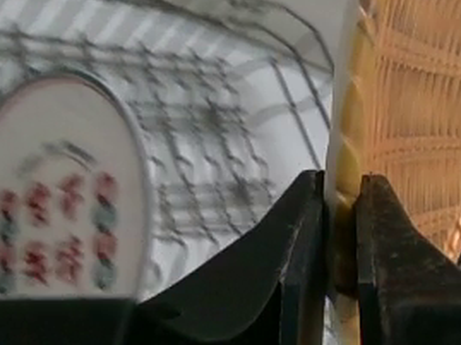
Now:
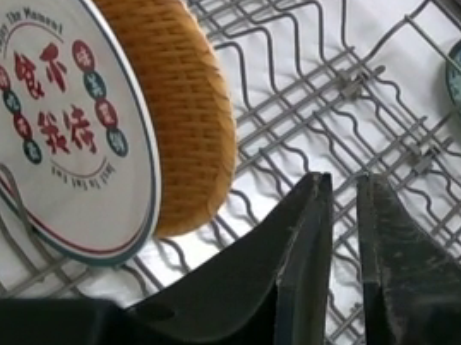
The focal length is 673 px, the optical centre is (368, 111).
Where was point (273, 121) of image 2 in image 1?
hidden
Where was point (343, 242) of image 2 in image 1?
out of view
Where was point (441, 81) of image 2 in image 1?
hidden
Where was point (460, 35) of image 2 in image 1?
hidden
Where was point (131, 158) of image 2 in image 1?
hidden
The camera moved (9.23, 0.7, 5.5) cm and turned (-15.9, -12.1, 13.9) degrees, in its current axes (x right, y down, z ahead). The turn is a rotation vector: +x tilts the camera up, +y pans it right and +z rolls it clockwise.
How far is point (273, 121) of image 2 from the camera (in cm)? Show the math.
Same point in image 1: hidden, so can't triangulate
Estimated depth: about 49.5 cm
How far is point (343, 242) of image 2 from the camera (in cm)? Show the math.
Same point in image 1: out of view, so can't triangulate
Estimated depth: about 46.3 cm
